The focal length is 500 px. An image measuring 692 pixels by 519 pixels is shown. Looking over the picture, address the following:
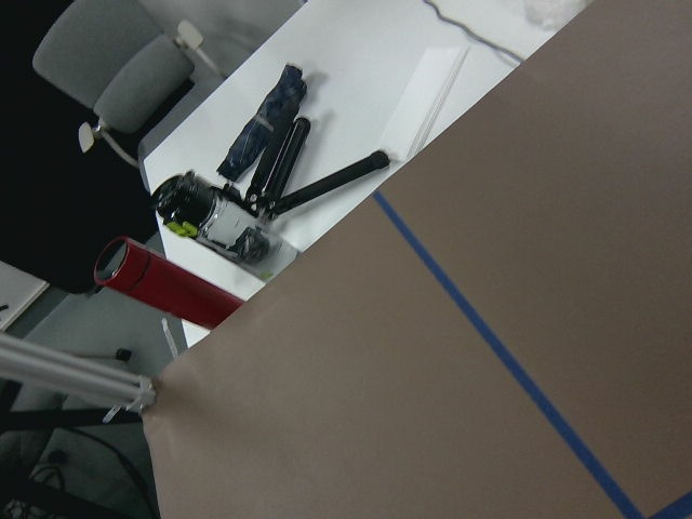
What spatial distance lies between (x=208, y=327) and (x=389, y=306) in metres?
0.29

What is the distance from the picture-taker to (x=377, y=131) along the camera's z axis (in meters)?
0.78

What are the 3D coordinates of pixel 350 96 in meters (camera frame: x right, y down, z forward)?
(0.007, -0.283, 0.858)

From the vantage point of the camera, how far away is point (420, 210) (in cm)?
53.5

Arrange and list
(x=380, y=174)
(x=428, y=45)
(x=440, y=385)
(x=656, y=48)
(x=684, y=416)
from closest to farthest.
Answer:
(x=684, y=416)
(x=440, y=385)
(x=656, y=48)
(x=380, y=174)
(x=428, y=45)

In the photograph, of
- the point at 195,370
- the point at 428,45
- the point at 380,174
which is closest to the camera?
the point at 195,370

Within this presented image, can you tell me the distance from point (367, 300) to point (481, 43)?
0.46 metres

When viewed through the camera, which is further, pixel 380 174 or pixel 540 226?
pixel 380 174

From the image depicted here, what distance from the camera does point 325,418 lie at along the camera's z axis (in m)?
0.49

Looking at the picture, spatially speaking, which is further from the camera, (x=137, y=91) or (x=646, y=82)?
(x=137, y=91)

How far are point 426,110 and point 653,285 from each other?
17.55 inches

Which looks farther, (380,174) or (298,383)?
(380,174)

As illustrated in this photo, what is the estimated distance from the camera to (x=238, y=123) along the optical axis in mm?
1022

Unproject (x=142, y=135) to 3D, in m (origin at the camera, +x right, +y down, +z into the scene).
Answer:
(-0.823, -0.511, 2.026)

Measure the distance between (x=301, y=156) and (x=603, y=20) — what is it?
1.611 feet

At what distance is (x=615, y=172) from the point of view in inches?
17.19

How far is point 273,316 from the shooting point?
0.58 meters

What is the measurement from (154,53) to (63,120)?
466mm

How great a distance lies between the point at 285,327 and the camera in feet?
1.85

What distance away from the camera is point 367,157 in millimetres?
726

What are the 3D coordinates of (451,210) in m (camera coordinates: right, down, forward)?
(0.107, -0.053, 0.513)

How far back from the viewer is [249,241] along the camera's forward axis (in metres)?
0.63

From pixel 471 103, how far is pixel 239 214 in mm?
358
